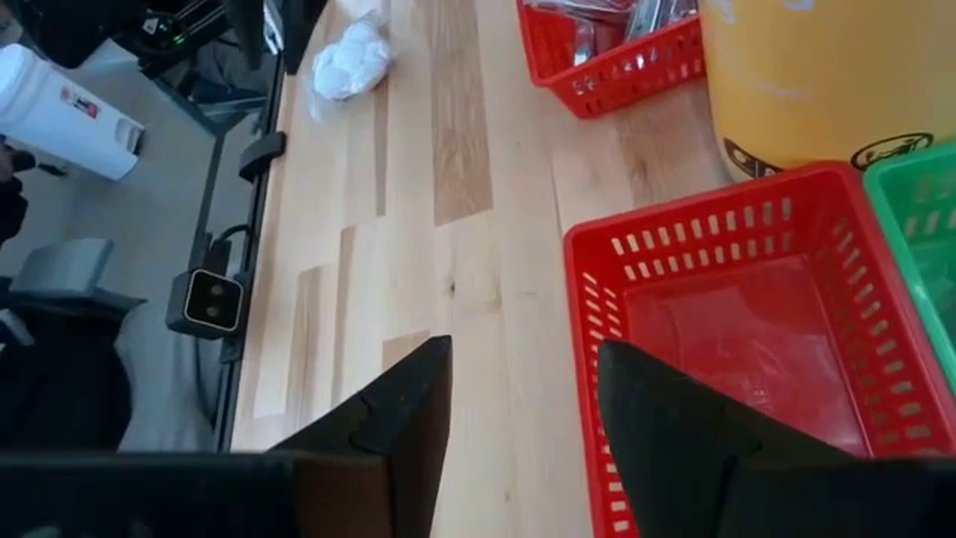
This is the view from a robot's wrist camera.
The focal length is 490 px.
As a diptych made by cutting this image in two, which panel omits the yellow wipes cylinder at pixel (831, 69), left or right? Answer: left
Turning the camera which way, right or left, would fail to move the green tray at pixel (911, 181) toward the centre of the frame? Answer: left
